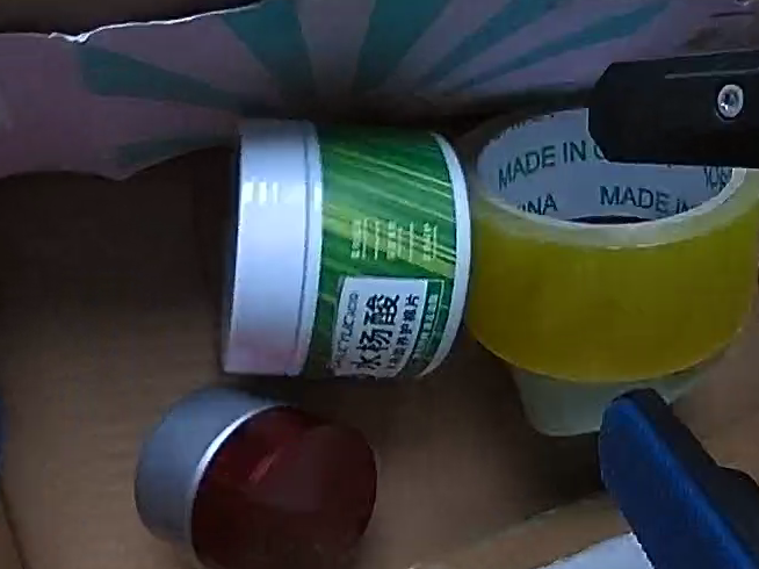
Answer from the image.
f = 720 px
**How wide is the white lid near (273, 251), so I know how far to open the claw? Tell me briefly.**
About 0.8 inches.

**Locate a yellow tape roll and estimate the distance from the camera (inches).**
(616, 276), 6.4 inches

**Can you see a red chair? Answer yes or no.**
No.

